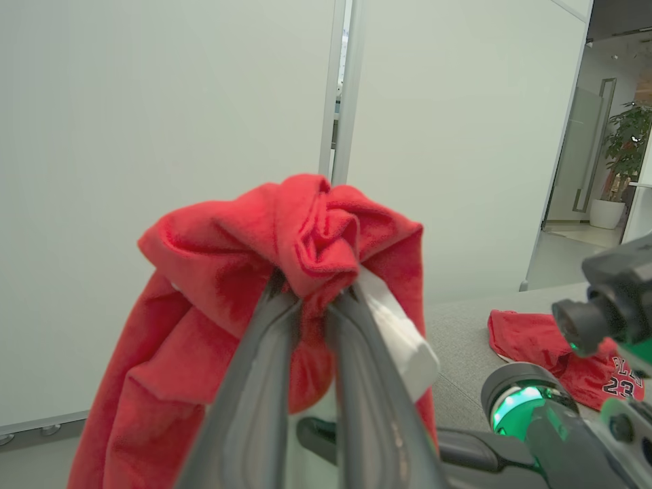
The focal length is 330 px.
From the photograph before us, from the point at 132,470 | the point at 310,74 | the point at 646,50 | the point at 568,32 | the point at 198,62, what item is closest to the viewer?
the point at 132,470

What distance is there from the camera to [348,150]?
874mm

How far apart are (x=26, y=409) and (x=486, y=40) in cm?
150.5

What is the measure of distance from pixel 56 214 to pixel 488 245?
1294mm

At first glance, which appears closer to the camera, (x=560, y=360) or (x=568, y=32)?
(x=560, y=360)

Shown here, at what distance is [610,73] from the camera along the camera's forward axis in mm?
3733

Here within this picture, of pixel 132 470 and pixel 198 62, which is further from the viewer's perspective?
pixel 198 62

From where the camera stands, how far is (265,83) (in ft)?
2.394

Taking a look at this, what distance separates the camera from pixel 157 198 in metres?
0.675

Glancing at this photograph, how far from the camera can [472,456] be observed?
0.150 metres

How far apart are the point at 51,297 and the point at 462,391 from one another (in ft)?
2.562

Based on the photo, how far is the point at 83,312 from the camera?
0.651 m

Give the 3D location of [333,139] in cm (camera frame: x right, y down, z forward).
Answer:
(1.8, -26.8, 86.4)

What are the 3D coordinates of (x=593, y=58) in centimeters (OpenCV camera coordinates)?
(283.3, -197.3, 364.2)

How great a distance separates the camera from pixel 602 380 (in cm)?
46.3

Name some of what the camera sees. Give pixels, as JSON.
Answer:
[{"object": "cloth", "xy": [312, 293]}, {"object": "clothing", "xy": [252, 238]}]

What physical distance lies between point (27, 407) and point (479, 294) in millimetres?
1406

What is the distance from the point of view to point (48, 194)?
1.897 feet
